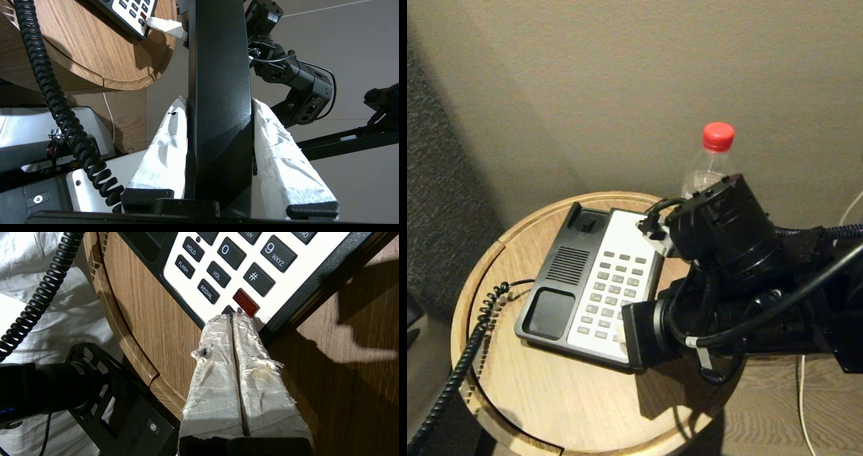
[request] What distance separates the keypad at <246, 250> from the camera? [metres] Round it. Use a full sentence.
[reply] The keypad at <246, 250> appears at a camera distance of 0.12 m.
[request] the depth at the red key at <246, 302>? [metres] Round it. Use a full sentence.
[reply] The red key at <246, 302> is at a depth of 0.12 m.
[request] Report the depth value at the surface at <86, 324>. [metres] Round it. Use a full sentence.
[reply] The distance from the camera to the surface at <86, 324> is 0.55 m.
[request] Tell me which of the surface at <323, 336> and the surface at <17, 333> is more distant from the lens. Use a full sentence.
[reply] Seen from the camera, of the surface at <323, 336> and the surface at <17, 333> the further one is the surface at <17, 333>.
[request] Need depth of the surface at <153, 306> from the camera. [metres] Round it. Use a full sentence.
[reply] From where the picture was taken, the surface at <153, 306> is about 0.22 m away.
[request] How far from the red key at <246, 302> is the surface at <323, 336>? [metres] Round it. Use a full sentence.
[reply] The straight-line distance between the surface at <323, 336> and the red key at <246, 302> is 0.05 m.
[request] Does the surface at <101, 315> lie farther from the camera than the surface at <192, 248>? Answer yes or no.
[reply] Yes.
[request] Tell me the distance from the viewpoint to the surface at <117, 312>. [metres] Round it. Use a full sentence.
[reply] The surface at <117, 312> has a depth from the camera of 0.25 m.
